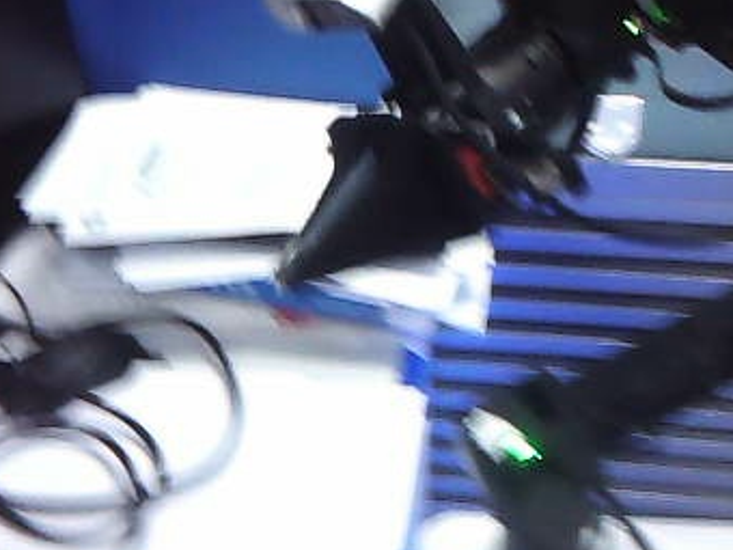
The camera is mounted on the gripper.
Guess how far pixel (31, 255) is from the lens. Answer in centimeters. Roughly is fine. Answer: about 97 cm
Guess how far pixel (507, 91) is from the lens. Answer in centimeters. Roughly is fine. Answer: about 41 cm
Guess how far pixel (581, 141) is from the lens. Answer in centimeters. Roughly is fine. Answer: about 45 cm
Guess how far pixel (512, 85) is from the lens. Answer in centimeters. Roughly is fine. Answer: about 41 cm
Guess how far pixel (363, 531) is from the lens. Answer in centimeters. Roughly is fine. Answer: about 69 cm
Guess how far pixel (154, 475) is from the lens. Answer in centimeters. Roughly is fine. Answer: about 74 cm
